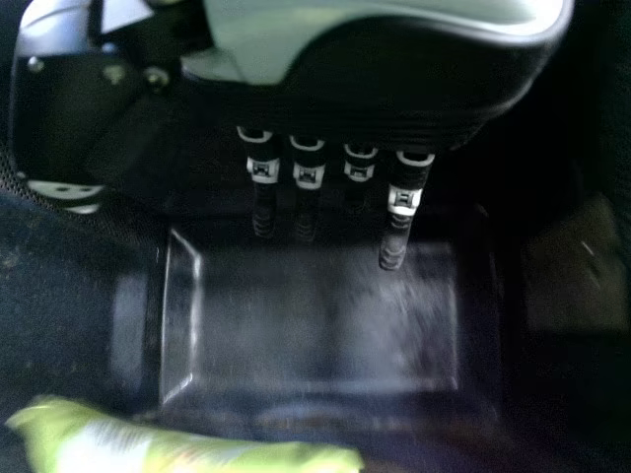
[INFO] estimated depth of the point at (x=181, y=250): 35 cm
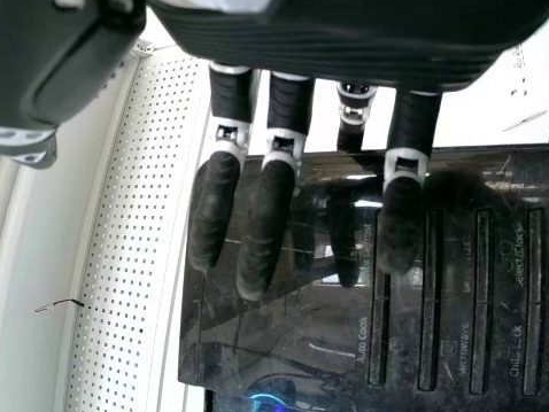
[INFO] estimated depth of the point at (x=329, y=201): 16 cm
